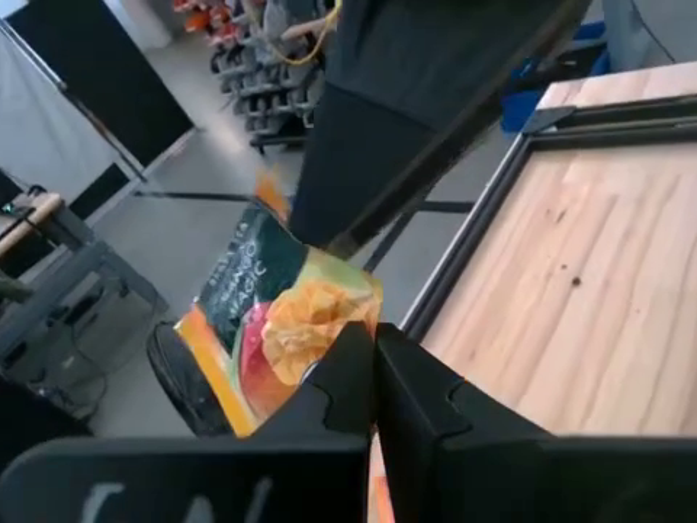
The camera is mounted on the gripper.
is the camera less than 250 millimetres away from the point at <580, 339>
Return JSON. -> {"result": false}
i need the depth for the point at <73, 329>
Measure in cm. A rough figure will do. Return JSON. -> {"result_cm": 276}
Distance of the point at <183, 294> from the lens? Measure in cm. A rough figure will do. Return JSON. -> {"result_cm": 269}
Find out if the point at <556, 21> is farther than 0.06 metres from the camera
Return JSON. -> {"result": true}
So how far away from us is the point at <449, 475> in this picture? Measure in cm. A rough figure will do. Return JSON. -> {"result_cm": 6}
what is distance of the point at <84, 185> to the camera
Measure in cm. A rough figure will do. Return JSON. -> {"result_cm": 403}
